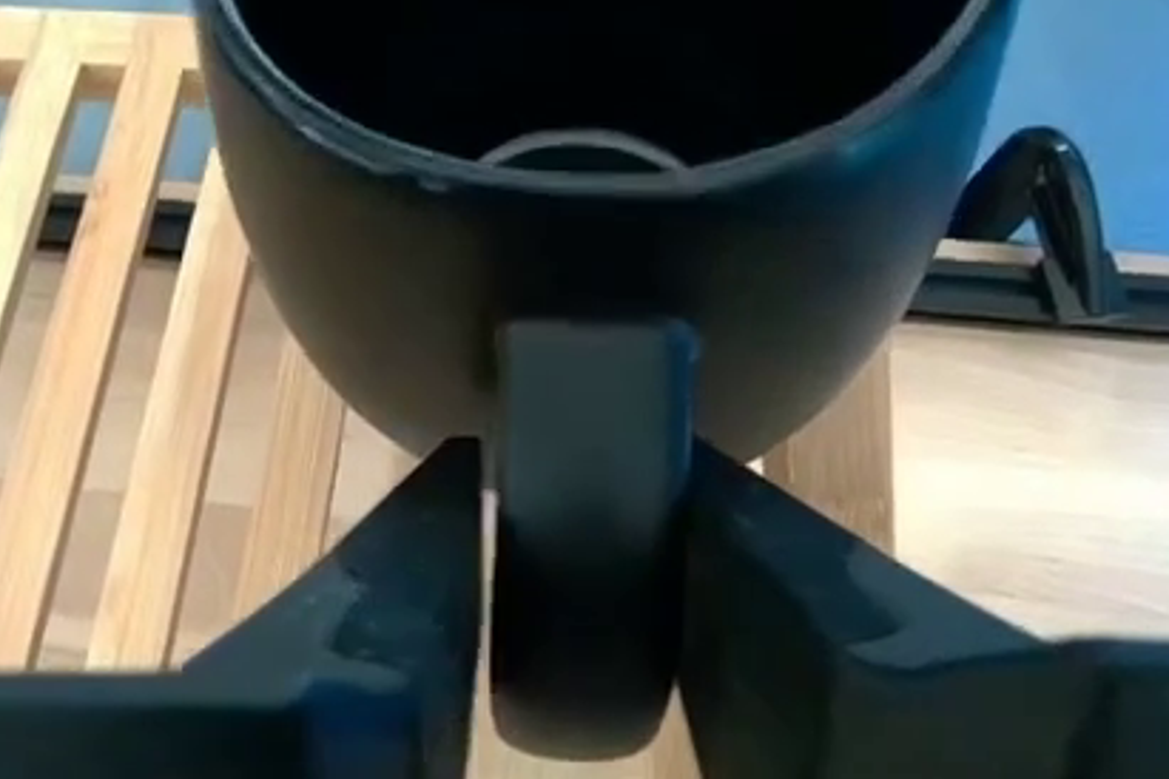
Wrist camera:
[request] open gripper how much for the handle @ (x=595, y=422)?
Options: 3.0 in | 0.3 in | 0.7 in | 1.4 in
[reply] 0.7 in
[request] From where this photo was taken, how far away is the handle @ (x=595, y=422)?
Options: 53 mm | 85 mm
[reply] 85 mm
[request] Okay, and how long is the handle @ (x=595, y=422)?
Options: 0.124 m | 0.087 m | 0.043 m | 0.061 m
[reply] 0.043 m
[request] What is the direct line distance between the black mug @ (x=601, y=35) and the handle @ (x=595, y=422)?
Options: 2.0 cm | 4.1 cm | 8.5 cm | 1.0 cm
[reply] 8.5 cm
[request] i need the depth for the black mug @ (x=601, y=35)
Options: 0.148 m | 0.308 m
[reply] 0.148 m
